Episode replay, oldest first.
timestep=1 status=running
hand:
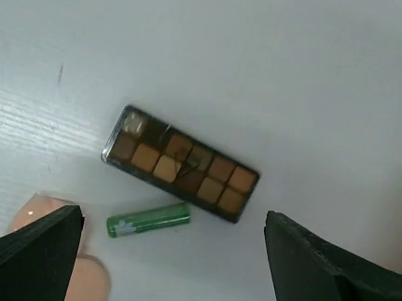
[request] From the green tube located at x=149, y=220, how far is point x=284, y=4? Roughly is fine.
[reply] approx. 231 mm
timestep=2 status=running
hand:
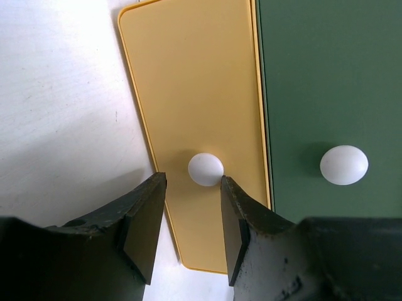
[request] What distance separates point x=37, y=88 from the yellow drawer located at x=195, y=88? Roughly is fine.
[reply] approx. 70 mm
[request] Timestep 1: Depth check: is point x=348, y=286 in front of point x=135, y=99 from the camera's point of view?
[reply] yes
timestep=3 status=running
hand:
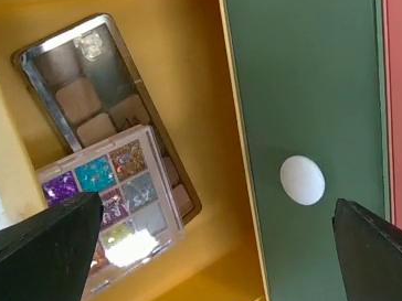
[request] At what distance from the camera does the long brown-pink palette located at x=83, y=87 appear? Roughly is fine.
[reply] approx. 227 mm
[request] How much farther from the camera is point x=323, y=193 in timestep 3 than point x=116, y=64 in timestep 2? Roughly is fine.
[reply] 43 mm
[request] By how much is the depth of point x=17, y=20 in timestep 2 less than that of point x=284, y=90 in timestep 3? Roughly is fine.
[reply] 91 mm
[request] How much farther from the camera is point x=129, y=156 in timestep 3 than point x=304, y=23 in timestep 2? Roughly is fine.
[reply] 127 mm
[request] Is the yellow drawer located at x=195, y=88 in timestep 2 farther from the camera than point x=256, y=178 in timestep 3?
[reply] no
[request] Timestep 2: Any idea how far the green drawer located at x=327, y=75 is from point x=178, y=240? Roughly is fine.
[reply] approx. 145 mm
